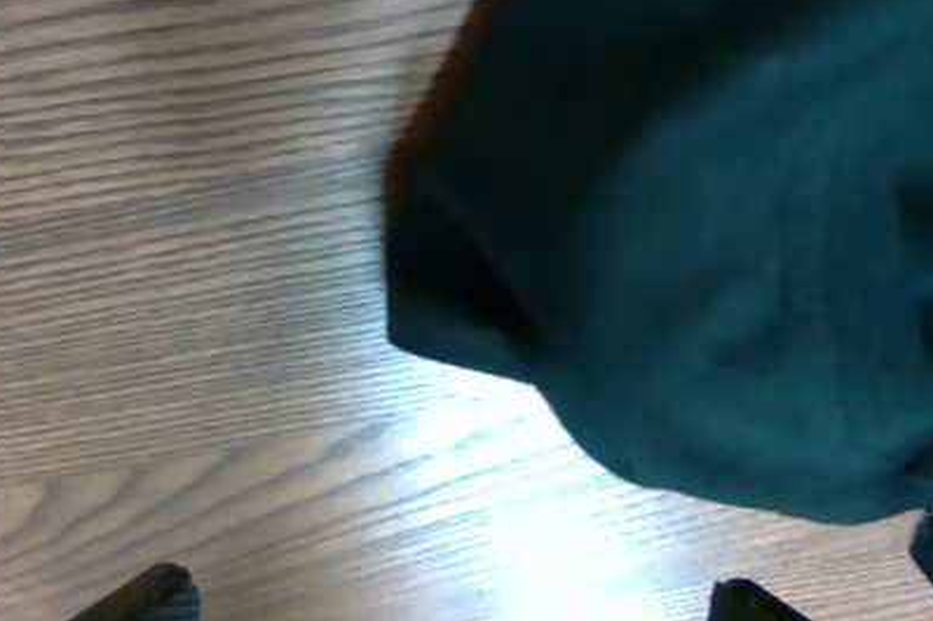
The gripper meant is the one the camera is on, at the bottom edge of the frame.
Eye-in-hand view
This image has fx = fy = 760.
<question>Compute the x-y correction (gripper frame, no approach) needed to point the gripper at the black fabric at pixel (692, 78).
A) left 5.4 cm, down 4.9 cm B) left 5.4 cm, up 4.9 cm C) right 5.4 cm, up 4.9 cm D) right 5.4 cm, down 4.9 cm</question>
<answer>C</answer>
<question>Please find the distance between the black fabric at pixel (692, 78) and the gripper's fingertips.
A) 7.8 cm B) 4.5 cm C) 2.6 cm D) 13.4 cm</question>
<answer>D</answer>
